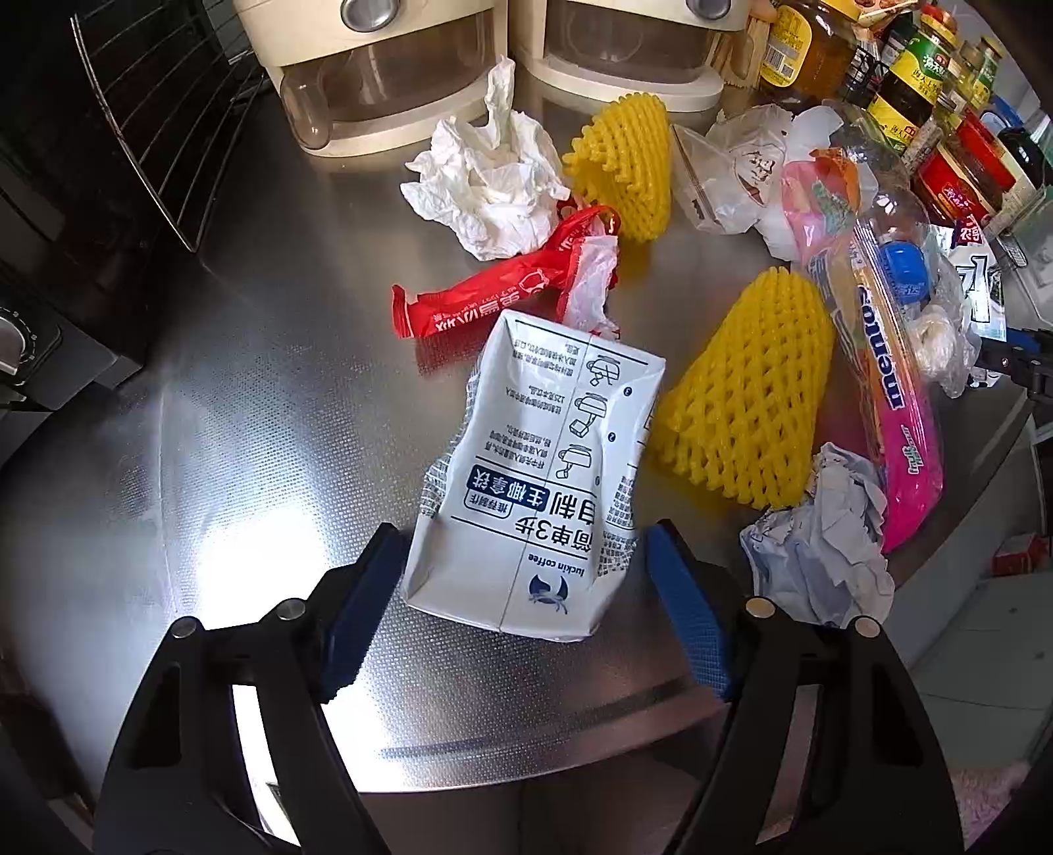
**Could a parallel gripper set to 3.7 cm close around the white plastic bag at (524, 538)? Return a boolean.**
False

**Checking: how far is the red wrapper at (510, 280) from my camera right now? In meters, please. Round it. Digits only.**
0.13

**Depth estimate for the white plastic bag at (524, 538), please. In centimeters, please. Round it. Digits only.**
10

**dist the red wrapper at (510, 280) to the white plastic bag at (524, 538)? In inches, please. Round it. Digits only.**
3

